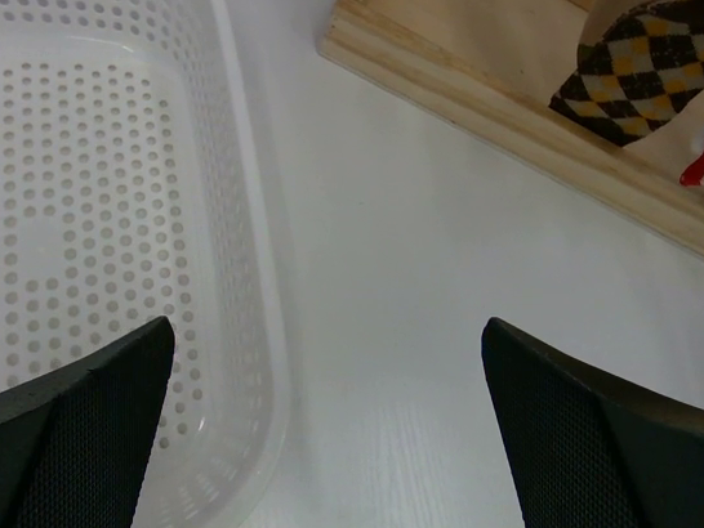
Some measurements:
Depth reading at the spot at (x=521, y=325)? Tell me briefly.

382 mm from the camera.

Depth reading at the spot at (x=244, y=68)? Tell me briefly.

385 mm from the camera.

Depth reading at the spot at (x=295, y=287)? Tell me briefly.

339 mm from the camera.

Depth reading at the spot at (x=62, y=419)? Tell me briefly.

86 mm from the camera.

